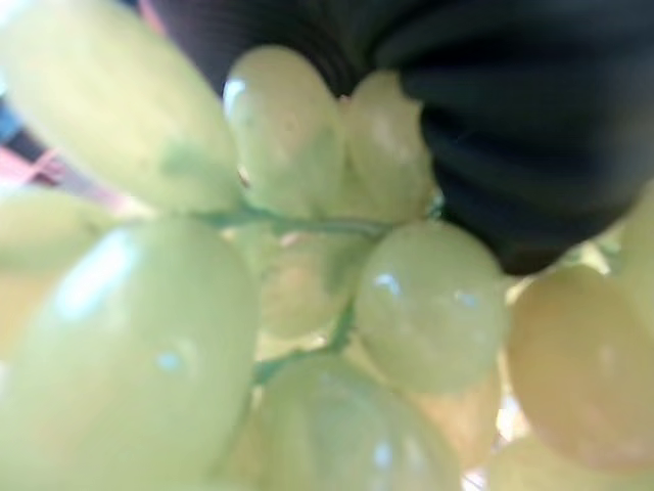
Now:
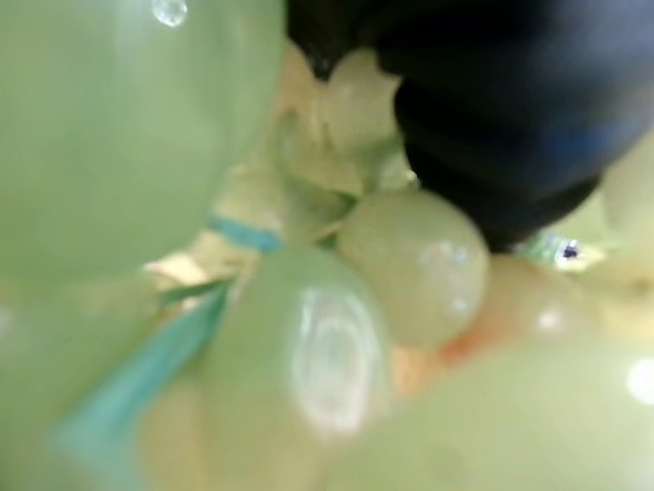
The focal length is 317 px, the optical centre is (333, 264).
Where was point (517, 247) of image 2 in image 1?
moved
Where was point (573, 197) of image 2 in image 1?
on the gripper
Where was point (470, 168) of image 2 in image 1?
on the gripper
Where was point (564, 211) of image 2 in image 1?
on the gripper
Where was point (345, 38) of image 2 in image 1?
on the gripper
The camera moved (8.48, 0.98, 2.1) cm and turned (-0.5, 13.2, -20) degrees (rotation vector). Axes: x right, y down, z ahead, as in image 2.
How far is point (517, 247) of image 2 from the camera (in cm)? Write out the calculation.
Same point in image 1: it moved, so can't triangulate
Depth by eye ≈ 7.5 cm
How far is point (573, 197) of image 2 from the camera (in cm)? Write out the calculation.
Same point in image 1: it moves with the camera, so can't triangulate
Depth by eye ≈ 6.0 cm
